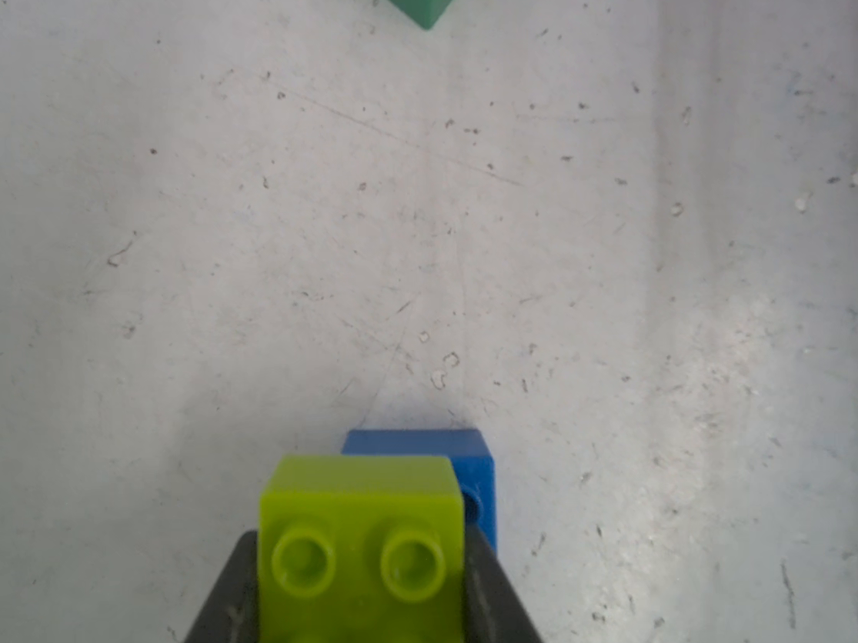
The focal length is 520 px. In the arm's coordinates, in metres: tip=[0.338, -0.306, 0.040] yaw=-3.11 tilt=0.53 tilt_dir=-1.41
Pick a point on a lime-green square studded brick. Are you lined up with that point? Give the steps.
Lime-green square studded brick: pixel (359, 583)
Where the gripper would land: (357, 549)
Error right in the image ≈ 0.002 m
Error up in the image ≈ 0.007 m (as if seen from straight overhead; perspective puts the point's pixel below the landing spot)
Image right, in the arm's axes = (cos(yaw), sin(yaw)) = (cos(-3.11), sin(-3.11)) = (-1.000, -0.032)
Image up, in the arm's axes = (-sin(yaw), cos(yaw)) = (0.032, -1.000)
Move = error right * image right + error up * image up = 0.002 * (-1.000, -0.032) + 0.007 * (0.032, -1.000) = (-0.002, -0.007) m
New position = tip + move = (0.338, -0.306) + (-0.002, -0.007) = (0.336, -0.313) m
Length of the move = sqrt((-0.002)^2 + (-0.007)^2) = 0.007 m
Lined up (within 0.02 m)? 0.007 < 0.02, so yes
